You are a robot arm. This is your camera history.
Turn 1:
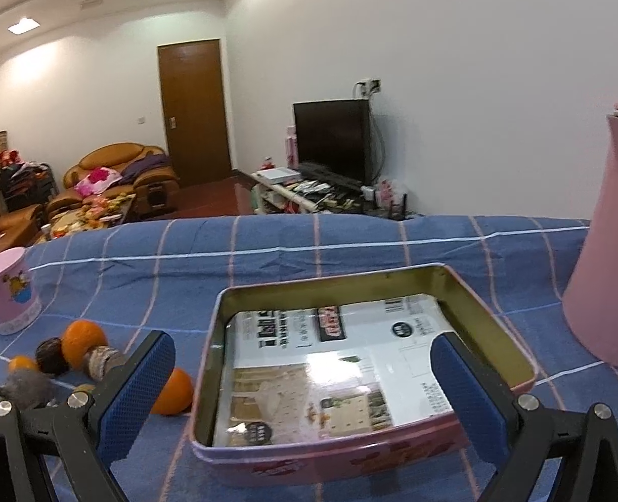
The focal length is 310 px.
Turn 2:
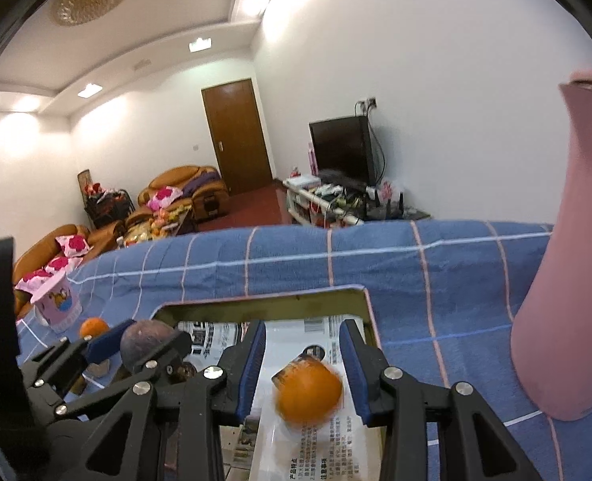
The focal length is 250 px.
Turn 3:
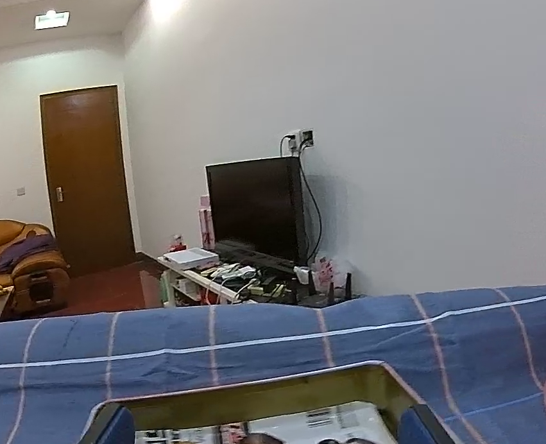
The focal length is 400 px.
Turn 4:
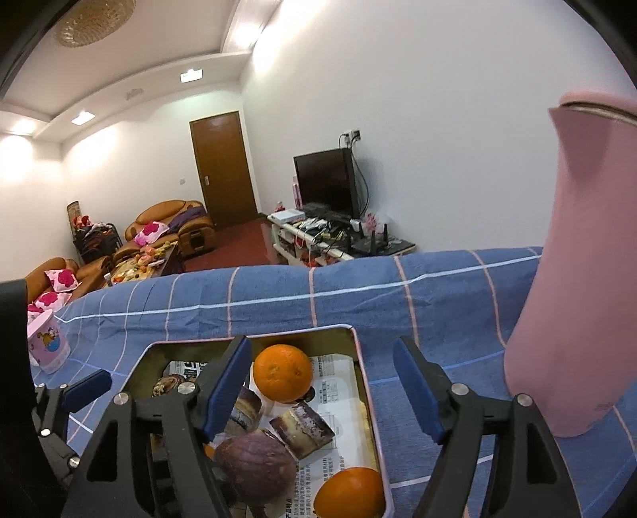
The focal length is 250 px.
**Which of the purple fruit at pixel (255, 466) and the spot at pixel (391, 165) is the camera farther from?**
the spot at pixel (391, 165)

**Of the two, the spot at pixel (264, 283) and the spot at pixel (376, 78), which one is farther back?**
the spot at pixel (376, 78)

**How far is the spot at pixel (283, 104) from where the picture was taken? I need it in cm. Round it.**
210 cm

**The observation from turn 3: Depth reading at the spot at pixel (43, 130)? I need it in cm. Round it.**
373 cm

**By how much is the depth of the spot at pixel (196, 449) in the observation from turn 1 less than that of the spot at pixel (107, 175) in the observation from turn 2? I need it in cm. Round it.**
319 cm

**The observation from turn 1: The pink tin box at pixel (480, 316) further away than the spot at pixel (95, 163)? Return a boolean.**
false

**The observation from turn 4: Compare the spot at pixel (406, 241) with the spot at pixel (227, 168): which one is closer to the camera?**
the spot at pixel (406, 241)

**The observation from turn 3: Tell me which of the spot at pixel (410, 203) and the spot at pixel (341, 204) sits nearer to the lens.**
the spot at pixel (410, 203)

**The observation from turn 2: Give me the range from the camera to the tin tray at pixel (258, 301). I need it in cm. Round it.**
21 cm

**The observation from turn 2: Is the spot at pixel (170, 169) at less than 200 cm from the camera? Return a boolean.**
false

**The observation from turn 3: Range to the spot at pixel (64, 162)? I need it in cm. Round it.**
388 cm

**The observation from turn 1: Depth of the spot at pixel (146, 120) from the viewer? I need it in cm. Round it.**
350 cm

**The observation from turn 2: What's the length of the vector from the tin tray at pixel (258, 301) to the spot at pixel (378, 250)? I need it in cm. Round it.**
12 cm

